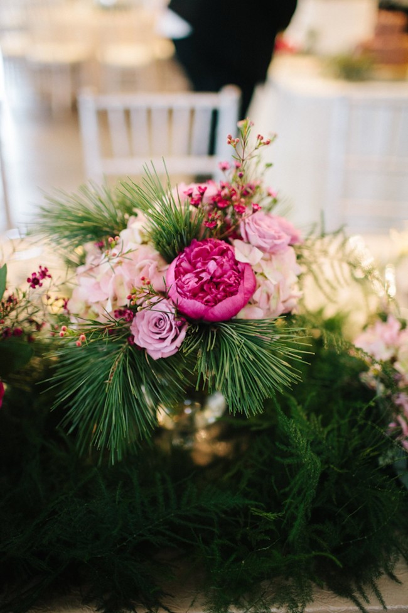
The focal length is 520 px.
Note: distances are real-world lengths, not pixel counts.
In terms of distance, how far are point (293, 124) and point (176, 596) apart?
214 centimetres

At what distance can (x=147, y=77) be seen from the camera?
5.61 m

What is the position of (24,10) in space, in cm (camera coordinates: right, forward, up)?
(-197, 576, 324)

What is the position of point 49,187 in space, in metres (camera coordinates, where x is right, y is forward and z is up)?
(-1.13, 3.82, 0.86)

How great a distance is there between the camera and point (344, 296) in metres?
0.90

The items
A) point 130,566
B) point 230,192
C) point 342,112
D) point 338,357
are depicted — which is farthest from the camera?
point 342,112

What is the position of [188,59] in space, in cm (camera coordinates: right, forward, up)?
(-8, 289, 136)

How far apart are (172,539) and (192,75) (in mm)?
2860

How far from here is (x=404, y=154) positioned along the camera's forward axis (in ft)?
6.16

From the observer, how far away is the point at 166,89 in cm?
586

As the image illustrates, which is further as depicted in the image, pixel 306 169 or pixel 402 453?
pixel 306 169

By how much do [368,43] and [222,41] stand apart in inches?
28.6

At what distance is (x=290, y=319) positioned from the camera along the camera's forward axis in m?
0.66

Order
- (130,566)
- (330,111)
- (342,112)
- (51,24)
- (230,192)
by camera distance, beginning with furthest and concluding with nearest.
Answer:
1. (51,24)
2. (330,111)
3. (342,112)
4. (230,192)
5. (130,566)

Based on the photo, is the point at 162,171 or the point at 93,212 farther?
the point at 162,171

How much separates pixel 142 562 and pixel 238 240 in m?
0.36

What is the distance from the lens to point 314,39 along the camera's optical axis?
10.3ft

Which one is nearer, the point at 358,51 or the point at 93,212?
the point at 93,212

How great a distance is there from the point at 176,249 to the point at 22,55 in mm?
5941

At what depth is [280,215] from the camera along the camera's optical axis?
0.79 m

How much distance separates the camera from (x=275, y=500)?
0.59m

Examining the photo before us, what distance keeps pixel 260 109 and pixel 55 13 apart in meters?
3.83

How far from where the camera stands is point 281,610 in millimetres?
526
